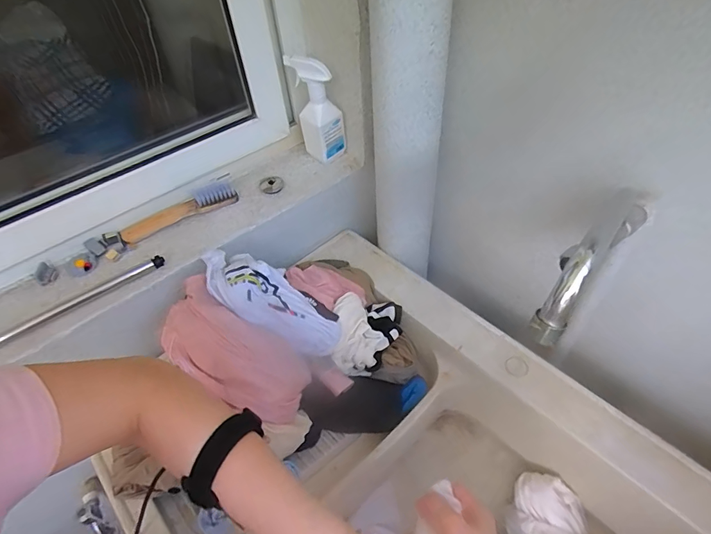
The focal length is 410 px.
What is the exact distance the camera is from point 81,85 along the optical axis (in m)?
1.670

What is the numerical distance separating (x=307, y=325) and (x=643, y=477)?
1.740 ft

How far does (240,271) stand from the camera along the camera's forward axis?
1.990 ft

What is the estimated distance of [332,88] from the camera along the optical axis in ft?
2.381

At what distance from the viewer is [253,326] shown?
606 millimetres

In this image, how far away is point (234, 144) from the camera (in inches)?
29.48

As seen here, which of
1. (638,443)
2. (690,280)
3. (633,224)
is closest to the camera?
(633,224)

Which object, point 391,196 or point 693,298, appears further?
point 391,196

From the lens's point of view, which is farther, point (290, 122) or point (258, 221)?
point (290, 122)

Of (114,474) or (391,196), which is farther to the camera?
(391,196)

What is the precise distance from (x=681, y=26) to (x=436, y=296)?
0.481 m

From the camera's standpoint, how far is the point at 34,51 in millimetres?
1948

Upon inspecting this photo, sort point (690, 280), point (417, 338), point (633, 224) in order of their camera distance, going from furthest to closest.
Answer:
point (417, 338)
point (690, 280)
point (633, 224)

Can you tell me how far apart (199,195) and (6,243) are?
11.00 inches

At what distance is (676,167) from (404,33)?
0.365m

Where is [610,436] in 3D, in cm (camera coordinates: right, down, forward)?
(38.0, 25.2, 61.3)

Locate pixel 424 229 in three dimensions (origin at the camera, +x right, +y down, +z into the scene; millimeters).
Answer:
(132, -72, 789)

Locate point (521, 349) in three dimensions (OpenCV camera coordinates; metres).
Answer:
(0.272, 0.135, 0.674)

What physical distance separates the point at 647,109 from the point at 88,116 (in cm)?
202.7

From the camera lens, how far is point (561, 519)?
61.7 centimetres

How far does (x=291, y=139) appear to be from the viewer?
32.77 inches

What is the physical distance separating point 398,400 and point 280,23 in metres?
0.694

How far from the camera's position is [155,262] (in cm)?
65.4
